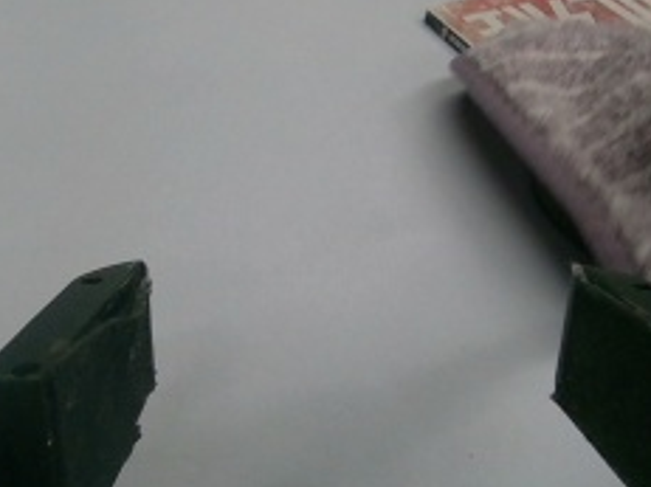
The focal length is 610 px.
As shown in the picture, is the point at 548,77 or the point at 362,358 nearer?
the point at 362,358

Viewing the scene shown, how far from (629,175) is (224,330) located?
0.117 metres

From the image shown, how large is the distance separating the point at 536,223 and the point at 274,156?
0.284 ft

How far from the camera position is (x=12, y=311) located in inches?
5.82

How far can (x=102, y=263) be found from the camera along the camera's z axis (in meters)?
0.162

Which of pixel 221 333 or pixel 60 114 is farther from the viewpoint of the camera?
pixel 60 114

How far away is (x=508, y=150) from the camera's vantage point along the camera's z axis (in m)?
0.222

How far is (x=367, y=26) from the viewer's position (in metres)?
0.268

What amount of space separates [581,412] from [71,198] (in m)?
0.146

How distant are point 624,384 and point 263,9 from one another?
8.98 inches

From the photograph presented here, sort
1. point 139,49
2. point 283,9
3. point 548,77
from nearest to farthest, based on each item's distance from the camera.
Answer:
point 548,77, point 139,49, point 283,9

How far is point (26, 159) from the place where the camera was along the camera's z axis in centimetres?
18.5

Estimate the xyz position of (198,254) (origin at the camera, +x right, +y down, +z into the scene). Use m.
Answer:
(-0.035, 0.003, 0.169)

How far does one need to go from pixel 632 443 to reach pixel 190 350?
9.9 centimetres

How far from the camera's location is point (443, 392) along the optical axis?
150 millimetres

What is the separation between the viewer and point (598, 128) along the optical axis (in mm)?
179

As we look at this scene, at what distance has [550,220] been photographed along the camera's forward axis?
20.0cm

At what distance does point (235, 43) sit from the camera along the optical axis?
24.5 cm

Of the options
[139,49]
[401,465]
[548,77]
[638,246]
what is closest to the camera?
[401,465]

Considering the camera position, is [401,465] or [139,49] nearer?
[401,465]

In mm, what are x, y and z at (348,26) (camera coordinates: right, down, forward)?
(9, -92, 265)

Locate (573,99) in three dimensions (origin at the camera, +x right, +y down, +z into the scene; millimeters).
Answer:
(73, -42, 187)

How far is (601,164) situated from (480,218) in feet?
0.125
